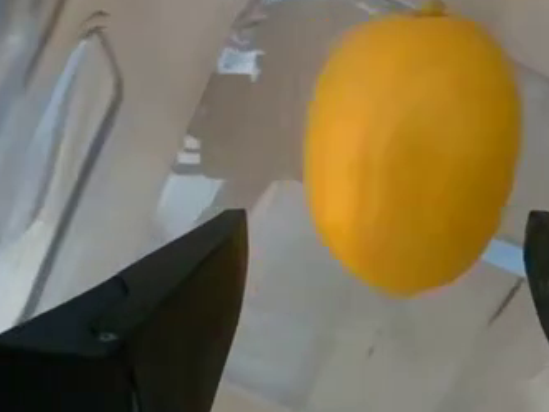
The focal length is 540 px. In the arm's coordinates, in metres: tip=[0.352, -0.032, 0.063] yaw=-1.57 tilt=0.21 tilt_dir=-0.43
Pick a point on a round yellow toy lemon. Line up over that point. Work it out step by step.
Round yellow toy lemon: at (415, 151)
Where the gripper would land: (349, 196)
Error right in the image ≈ 0.016 m
Error up in the image ≈ 0.012 m
Image right, in the arm's axes = (cos(yaw), sin(yaw)) = (cos(-1.57), sin(-1.57)) = (0.001, -1.000)
Image up, in the arm's axes = (-sin(yaw), cos(yaw)) = (1.000, 0.001)
Move = error right * image right + error up * image up = 0.016 * (0.001, -1.000) + 0.012 * (1.000, 0.001) = (0.012, -0.016) m
Target = tip + move = (0.352, -0.032) + (0.012, -0.016) = (0.364, -0.048) m
Length of the move = sqrt(0.012^2 + (-0.016)^2) = 0.02000 m
Lined up before the move (within 0.02 m)? 0.02000 >= 0.02, so no
